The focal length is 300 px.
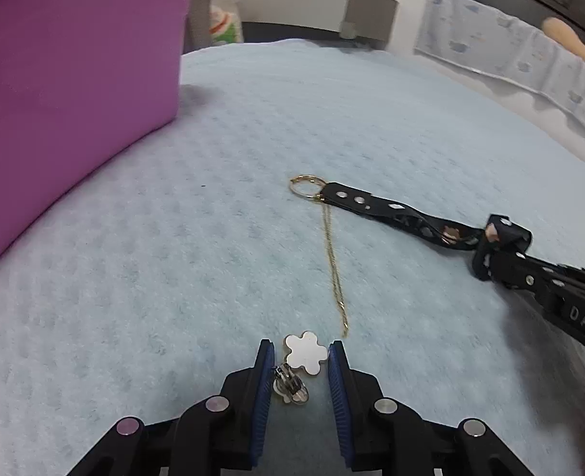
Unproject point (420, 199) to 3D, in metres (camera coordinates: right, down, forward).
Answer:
(0.104, -0.034, 0.224)

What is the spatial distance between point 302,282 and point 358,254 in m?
0.041

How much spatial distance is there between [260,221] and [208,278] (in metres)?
0.052

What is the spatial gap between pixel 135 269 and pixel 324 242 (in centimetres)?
10.9

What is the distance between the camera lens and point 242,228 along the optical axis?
0.571 ft

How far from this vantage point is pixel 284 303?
0.141 meters

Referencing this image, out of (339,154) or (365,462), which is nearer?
(365,462)

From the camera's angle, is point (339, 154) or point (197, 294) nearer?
point (197, 294)

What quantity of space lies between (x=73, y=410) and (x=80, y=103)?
0.653ft

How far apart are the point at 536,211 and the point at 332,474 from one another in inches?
13.81

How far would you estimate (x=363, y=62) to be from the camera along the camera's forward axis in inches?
27.22

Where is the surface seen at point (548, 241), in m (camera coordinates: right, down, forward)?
(0.265, -0.007, 0.221)

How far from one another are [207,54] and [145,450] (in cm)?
70.1

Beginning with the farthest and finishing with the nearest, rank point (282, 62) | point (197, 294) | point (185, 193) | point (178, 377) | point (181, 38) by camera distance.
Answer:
1. point (282, 62)
2. point (181, 38)
3. point (185, 193)
4. point (197, 294)
5. point (178, 377)

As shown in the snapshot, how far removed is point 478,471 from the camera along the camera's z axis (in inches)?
1.54

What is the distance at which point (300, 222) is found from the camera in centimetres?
18.4

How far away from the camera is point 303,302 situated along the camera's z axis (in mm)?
142

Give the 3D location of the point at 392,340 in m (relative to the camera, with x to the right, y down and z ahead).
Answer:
(0.049, 0.049, 0.131)

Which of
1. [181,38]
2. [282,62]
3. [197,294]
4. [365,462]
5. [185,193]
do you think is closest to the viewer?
[365,462]

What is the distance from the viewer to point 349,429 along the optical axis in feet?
0.214

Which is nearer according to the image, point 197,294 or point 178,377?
point 178,377

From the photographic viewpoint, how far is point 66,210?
0.172 meters

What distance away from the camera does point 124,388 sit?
0.324ft
